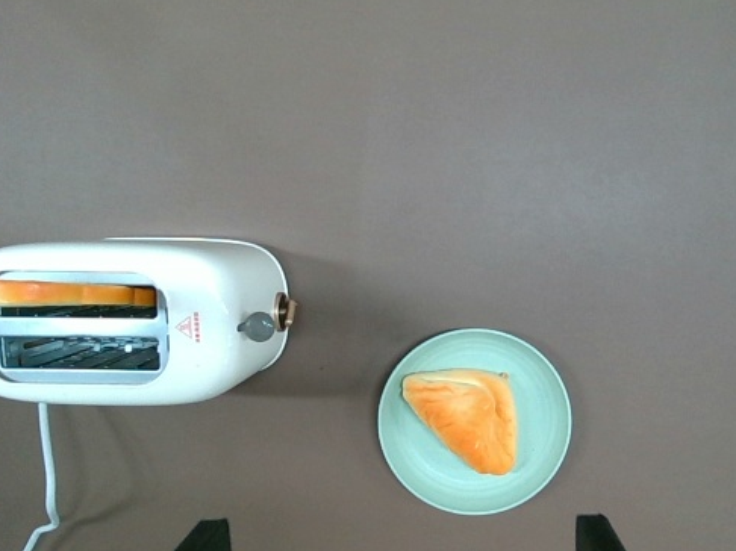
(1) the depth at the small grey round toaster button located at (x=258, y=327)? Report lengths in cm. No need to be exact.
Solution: 47 cm
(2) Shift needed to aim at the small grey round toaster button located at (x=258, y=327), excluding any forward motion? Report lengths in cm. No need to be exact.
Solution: 14 cm to the left, 0 cm up
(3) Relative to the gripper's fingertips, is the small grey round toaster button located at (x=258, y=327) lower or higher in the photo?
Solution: higher
